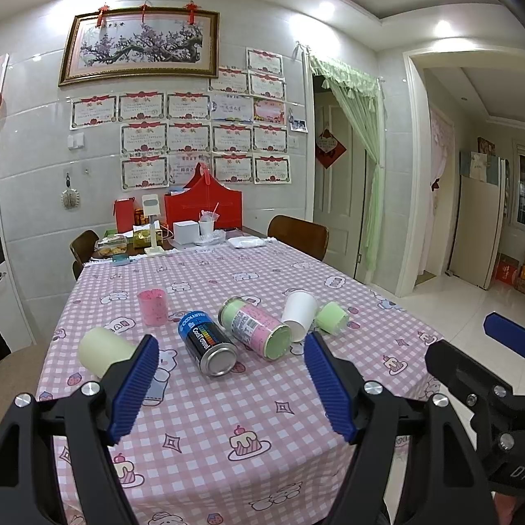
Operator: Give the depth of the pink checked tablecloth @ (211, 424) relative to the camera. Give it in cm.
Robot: Roughly 28.7 centimeters.
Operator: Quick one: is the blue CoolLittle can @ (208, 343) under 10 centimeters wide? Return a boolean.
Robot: True
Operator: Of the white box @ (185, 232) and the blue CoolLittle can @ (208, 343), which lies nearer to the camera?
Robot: The blue CoolLittle can.
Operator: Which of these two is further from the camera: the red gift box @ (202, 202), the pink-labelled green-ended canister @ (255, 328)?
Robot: The red gift box.
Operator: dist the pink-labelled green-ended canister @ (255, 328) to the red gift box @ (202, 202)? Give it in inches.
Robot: Roughly 39.5 inches.
